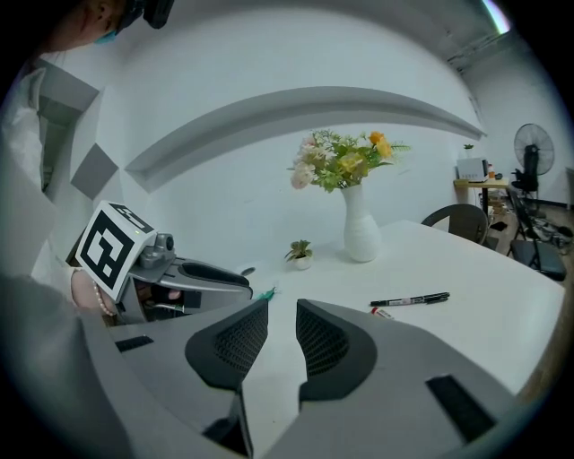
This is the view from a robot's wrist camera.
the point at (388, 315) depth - 0.161 metres
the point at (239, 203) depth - 0.678 metres
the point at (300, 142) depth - 0.645 metres
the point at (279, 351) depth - 0.177 metres
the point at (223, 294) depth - 0.129 metres
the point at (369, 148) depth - 0.242 metres
